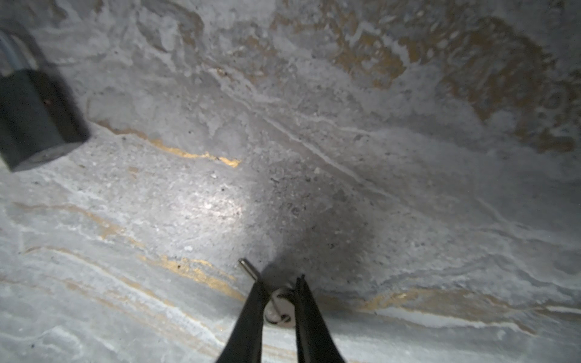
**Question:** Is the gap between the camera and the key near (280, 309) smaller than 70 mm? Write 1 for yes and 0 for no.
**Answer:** 0

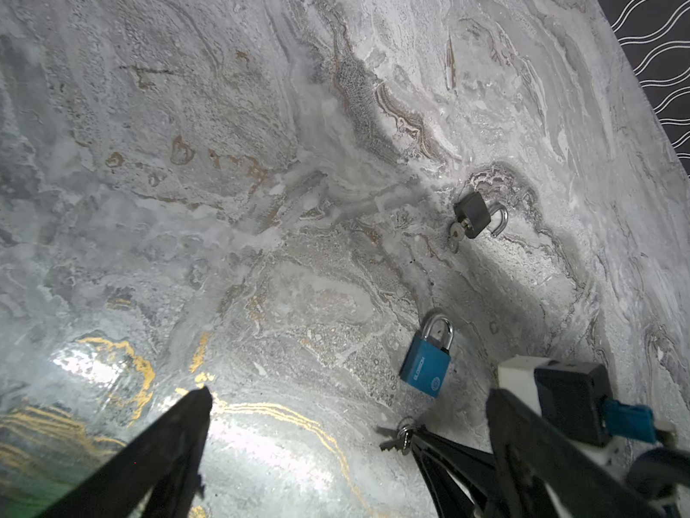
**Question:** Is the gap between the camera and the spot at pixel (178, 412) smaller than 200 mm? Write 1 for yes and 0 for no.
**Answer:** 1

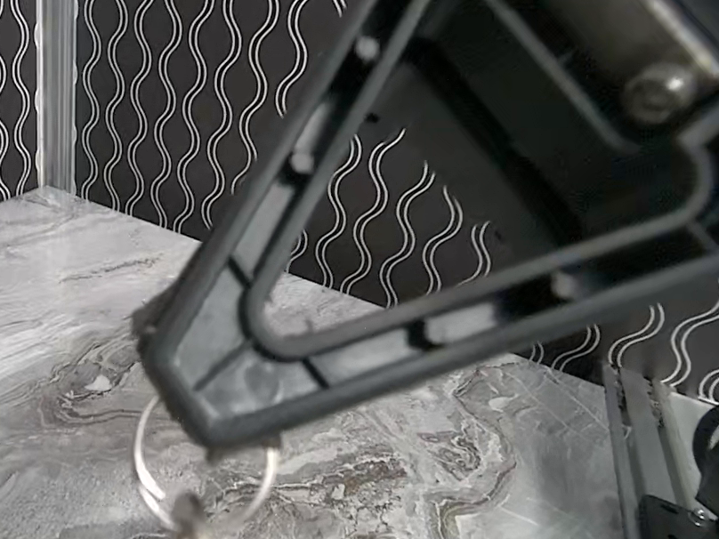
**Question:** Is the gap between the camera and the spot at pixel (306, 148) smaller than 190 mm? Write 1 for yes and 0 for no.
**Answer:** 1

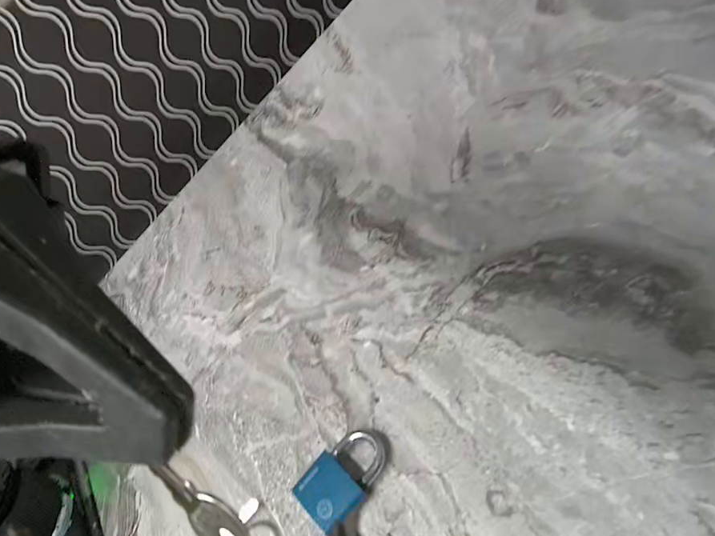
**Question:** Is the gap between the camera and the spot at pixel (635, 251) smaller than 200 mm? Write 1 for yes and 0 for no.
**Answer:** 0

